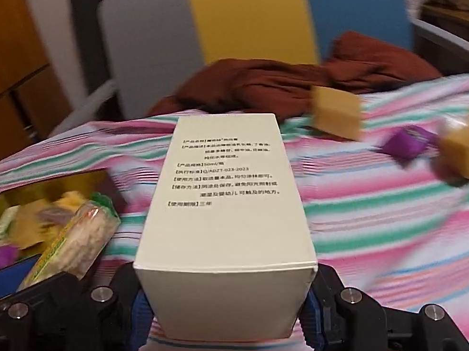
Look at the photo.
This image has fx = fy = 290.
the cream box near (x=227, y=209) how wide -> 5.0 centimeters.
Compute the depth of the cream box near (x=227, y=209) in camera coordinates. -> 9.0 centimeters.
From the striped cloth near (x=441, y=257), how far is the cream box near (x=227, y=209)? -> 19.8 centimeters.
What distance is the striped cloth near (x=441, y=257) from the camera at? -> 17.4 centimeters.
